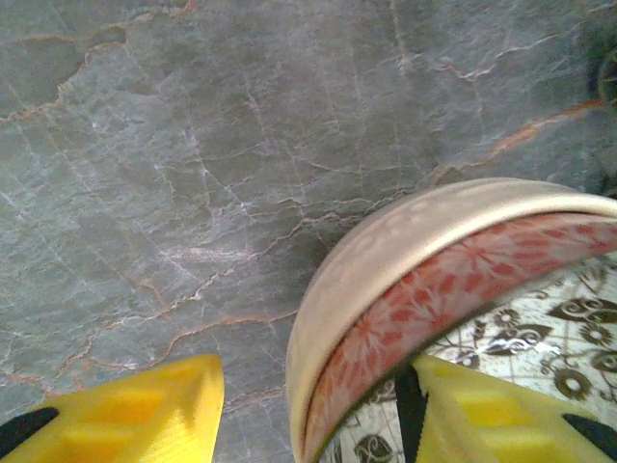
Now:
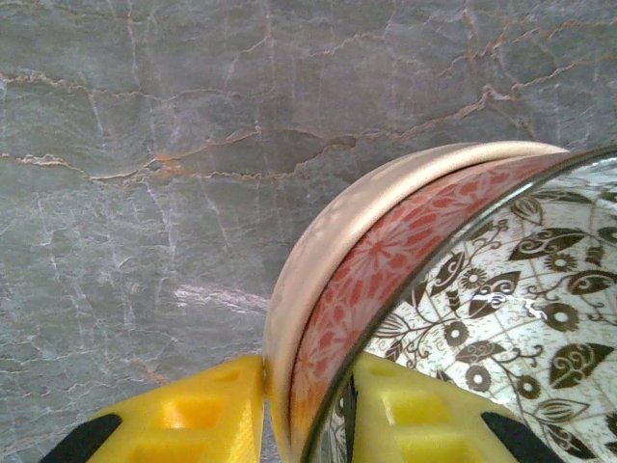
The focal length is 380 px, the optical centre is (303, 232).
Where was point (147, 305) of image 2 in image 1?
out of view
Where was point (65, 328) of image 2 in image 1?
out of view
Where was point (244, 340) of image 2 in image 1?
[100, 314]
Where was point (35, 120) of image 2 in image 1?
out of view
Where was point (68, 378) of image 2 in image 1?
out of view
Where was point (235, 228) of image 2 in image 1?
[20, 190]
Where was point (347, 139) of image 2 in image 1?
[110, 33]
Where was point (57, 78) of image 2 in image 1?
out of view
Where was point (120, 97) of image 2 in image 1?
out of view
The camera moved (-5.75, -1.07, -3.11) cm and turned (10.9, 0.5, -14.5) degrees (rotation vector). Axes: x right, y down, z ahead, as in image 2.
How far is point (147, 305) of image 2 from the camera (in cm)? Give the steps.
Same point in image 1: out of view, so can't triangulate
Estimated depth ≈ 15.0 cm
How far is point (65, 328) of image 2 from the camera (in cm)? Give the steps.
Same point in image 1: out of view, so can't triangulate
Estimated depth ≈ 14.8 cm
